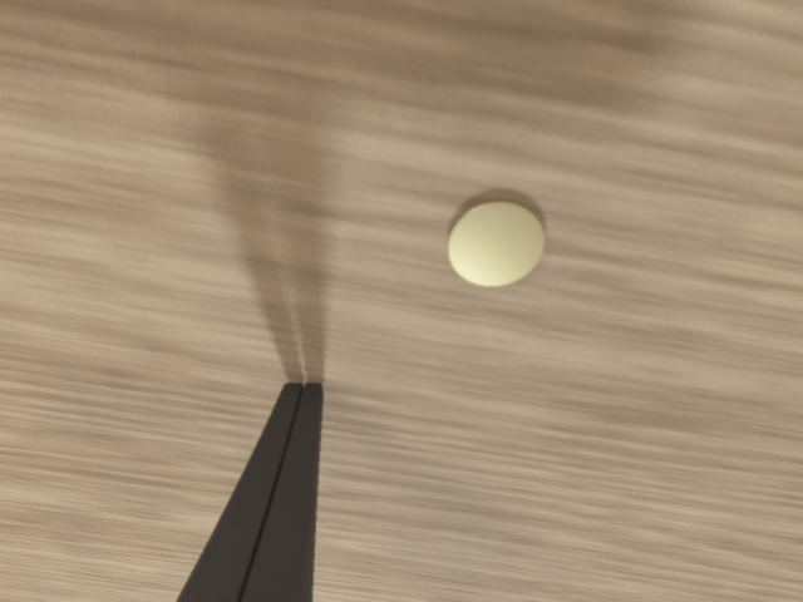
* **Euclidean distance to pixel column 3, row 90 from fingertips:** 9 cm.
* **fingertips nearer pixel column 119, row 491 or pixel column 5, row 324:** Pixel column 5, row 324.
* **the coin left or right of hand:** Right.
